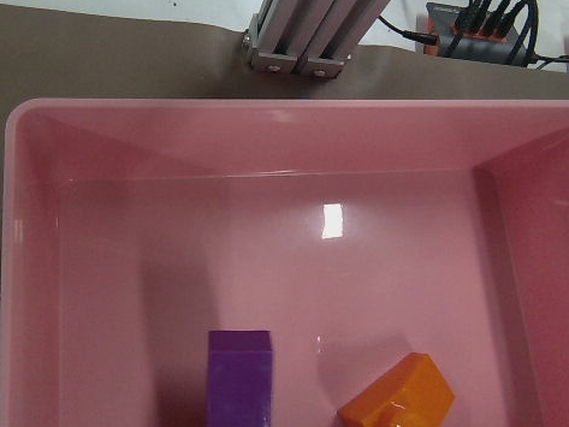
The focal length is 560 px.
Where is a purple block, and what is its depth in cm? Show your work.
Pixel: (239, 379)
Opposite edges: (207, 394), (271, 394)
Span in pixels = 271 − 207 = 64 px
Actual span ≈ 2.9 cm
Distance = focal length × actual span ÷ span in pixels = 560 × 2.9 ÷ 64 = 25.4 cm
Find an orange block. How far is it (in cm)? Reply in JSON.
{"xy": [395, 416], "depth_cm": 30.8}
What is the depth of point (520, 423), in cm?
36.4
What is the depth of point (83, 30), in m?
0.372
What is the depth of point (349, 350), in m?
0.352
